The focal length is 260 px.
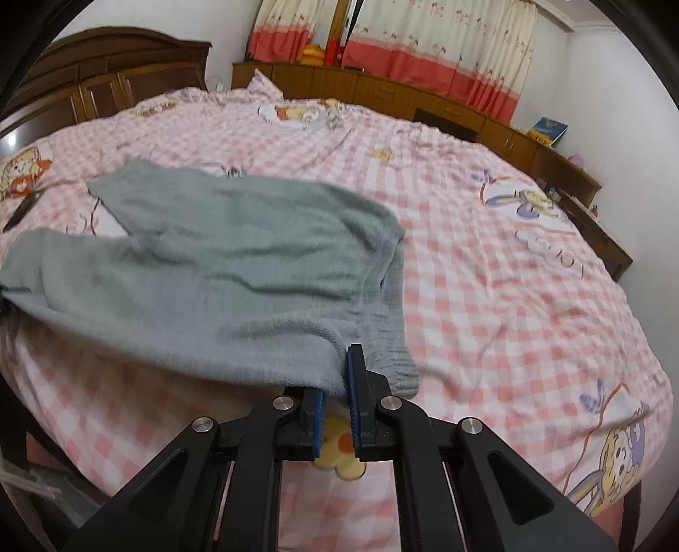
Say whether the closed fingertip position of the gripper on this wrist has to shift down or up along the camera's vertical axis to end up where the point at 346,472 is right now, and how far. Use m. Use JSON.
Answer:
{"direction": "down", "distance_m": 0.081}

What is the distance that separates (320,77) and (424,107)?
0.91 meters

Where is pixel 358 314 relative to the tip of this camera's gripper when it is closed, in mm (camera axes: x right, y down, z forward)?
(15, -12, 91)

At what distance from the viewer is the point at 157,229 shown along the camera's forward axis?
0.761ft

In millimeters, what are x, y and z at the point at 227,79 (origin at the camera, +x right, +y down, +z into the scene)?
(-1025, -1874, 1664)

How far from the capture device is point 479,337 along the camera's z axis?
0.23 meters

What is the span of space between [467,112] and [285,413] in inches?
97.53

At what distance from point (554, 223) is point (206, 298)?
585 mm

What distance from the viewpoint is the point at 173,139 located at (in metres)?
0.46

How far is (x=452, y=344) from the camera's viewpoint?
0.22 meters

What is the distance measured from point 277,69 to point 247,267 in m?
2.38

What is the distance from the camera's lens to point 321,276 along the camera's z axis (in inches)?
10.10

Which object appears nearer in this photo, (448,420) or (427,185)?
(448,420)

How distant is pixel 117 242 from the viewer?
0.631ft

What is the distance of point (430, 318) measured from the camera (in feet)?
0.78

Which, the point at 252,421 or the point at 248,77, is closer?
the point at 252,421

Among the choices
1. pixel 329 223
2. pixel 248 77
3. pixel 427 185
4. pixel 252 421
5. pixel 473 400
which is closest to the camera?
pixel 252 421

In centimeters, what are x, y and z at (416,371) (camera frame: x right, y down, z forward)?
(5.7, 6.5, 18.2)

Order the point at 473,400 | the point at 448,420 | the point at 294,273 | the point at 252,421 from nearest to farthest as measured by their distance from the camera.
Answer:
1. the point at 252,421
2. the point at 448,420
3. the point at 473,400
4. the point at 294,273

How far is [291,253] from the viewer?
0.900 feet

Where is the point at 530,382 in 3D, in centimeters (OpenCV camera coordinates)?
(19.0, 9.8, 19.7)

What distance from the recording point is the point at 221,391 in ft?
0.49

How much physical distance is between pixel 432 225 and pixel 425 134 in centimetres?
52.8

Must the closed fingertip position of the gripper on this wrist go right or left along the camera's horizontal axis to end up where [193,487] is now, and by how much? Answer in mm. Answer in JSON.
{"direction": "left", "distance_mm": 36}

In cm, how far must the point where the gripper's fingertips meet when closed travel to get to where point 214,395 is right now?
9.5

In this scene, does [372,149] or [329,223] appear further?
[372,149]

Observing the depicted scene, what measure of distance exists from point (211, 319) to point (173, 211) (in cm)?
18.1
